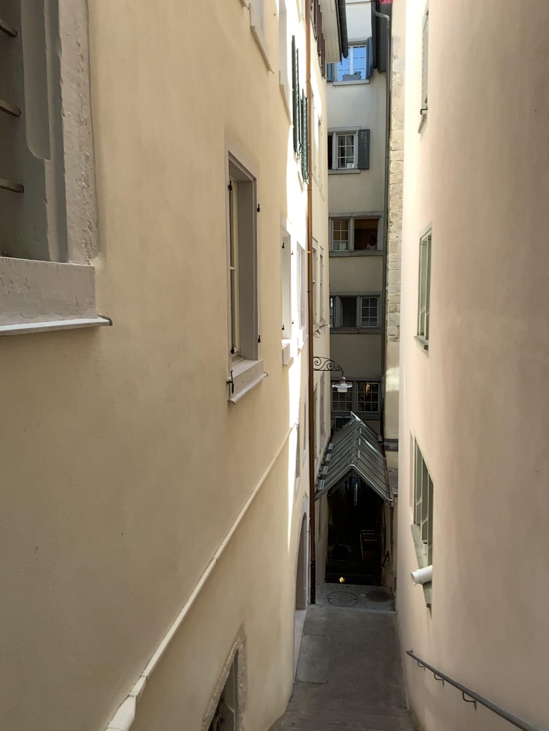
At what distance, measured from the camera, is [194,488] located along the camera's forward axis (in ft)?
11.0

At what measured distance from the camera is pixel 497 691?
3.14 meters

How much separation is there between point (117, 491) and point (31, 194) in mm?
1108

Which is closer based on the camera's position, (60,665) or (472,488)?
(60,665)

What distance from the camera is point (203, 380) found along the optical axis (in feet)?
11.7

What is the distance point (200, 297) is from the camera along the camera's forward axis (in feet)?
11.3

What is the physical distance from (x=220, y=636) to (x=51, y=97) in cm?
346

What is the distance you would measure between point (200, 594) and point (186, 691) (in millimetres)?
507

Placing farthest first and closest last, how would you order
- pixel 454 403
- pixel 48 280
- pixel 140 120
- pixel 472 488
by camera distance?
pixel 454 403
pixel 472 488
pixel 140 120
pixel 48 280

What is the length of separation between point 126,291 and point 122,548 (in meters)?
1.00

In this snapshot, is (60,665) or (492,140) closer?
(60,665)

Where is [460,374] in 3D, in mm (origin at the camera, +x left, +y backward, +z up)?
(-1282, -4230, -75)

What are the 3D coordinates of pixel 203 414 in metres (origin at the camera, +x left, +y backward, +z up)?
(0.43, -3.57, -0.30)

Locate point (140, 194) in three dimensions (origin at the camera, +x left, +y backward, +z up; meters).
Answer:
(0.55, -2.48, 0.69)

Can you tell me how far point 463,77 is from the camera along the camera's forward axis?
4.11m

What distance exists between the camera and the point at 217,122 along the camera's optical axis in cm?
381

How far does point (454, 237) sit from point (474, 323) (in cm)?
92

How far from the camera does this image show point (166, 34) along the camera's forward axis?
9.01 feet

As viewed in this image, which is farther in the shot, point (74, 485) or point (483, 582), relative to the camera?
point (483, 582)

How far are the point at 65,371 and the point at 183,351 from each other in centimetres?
123

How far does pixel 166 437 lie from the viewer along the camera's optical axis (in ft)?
9.40

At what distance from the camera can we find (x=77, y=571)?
1996 mm

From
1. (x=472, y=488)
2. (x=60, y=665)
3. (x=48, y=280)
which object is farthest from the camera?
(x=472, y=488)
